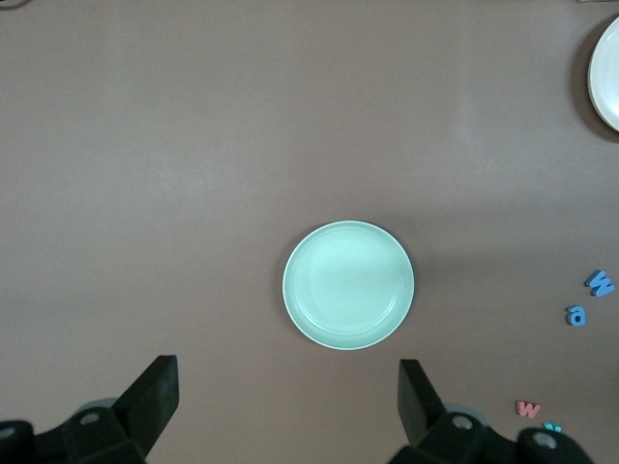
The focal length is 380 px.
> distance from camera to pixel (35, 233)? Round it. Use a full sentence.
The distance between the lens and pixel (35, 233) is 0.57m.
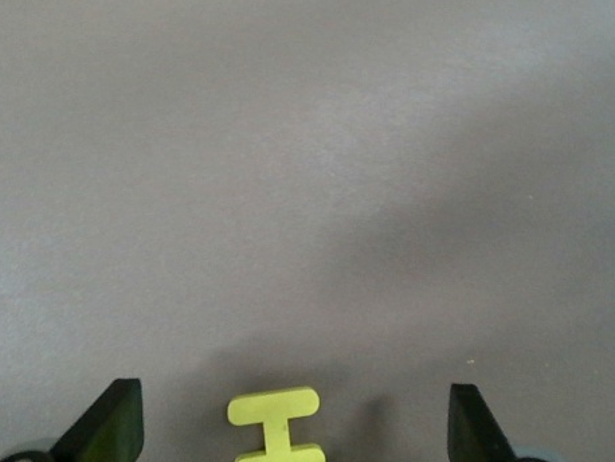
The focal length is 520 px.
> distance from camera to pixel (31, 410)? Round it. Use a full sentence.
The distance between the lens and pixel (31, 410) is 0.18m.
